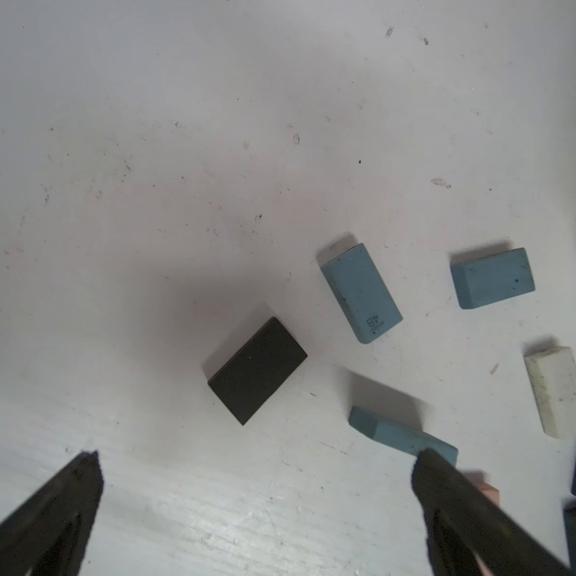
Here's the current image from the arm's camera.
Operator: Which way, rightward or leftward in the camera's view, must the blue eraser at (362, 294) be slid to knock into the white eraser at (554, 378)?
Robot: Rightward.
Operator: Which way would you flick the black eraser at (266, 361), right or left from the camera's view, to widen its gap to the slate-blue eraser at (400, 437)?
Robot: Left.
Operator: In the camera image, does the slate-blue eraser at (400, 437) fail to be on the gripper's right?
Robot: No.
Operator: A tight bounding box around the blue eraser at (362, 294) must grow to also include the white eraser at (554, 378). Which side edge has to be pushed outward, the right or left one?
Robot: Right.
